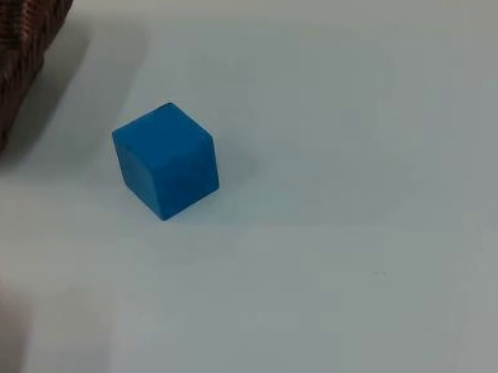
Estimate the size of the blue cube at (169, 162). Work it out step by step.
Real size: about 6.9 cm
Edge pixels: (143, 114), (193, 204)
Apparent size = sqrt((193 - 143)^2 + (204 - 114)^2) = 103 px
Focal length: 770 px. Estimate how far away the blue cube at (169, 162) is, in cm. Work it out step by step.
Depth = focal length * real size / apparent size = 770 * 6.9 / 103 = 51.6 cm
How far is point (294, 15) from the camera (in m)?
0.68
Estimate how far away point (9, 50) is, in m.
0.64
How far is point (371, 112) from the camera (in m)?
0.59
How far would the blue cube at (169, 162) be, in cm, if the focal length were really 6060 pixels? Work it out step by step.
Depth = focal length * real size / apparent size = 6060 * 6.9 / 103 = 406.0 cm
